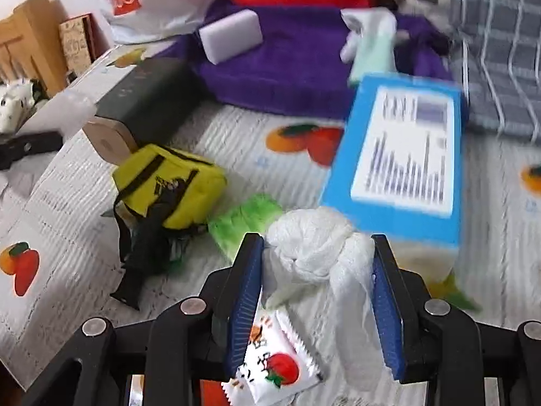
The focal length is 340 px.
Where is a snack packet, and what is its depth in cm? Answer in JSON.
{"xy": [273, 370], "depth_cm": 18.1}
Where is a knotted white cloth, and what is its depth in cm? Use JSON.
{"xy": [321, 251], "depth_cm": 11.2}
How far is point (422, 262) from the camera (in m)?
0.198
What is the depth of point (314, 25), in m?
0.474
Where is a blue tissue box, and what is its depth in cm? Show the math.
Location: (401, 152)
Opposite edges: (339, 148), (461, 189)
Apparent size = √((461 − 339)² + (189 − 148)²) = 129 px
Physical size ≈ 8.7 cm
Depth = focal length × physical size ÷ apparent size = 340 × 8.7 ÷ 129 = 22.9 cm
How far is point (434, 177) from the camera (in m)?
0.206
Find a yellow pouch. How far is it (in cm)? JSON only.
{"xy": [170, 184], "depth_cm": 27.0}
